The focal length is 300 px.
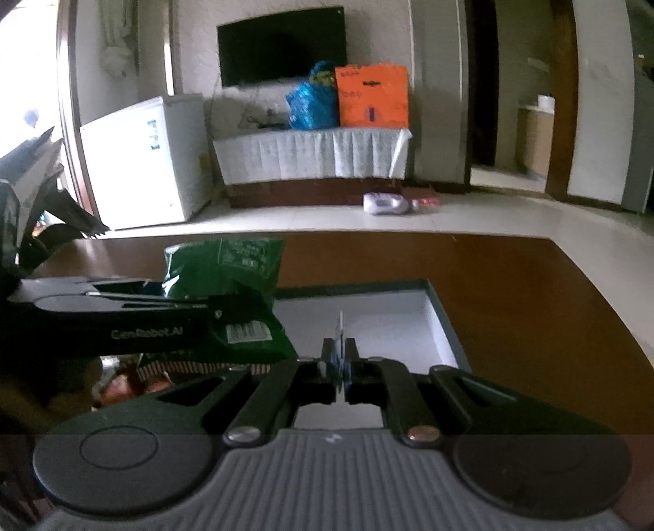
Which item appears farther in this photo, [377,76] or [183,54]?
[183,54]

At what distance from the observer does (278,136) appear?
1.908m

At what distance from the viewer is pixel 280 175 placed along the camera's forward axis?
81.43 inches

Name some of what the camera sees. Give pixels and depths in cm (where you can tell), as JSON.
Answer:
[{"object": "open box", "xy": [368, 323], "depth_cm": 35.3}, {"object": "thin packet", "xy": [340, 347]}]

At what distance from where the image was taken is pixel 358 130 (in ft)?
5.989

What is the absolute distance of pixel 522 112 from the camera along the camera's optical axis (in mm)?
3076

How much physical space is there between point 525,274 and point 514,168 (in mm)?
3941

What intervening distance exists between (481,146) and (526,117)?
2.547ft

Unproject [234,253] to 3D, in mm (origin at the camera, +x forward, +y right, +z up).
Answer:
(242, -82, 13)

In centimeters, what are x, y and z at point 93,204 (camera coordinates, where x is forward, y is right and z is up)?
(213.2, -222.0, 59.9)

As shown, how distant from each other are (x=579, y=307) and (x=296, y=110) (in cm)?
195.7

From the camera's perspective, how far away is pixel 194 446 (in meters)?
0.046

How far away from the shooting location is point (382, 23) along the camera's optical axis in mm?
1761

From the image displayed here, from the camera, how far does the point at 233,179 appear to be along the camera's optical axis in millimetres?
2126

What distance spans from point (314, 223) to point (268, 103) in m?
1.199

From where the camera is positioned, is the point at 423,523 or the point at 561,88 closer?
the point at 423,523

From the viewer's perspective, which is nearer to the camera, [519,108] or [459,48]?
[459,48]

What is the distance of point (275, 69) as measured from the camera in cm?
199.2
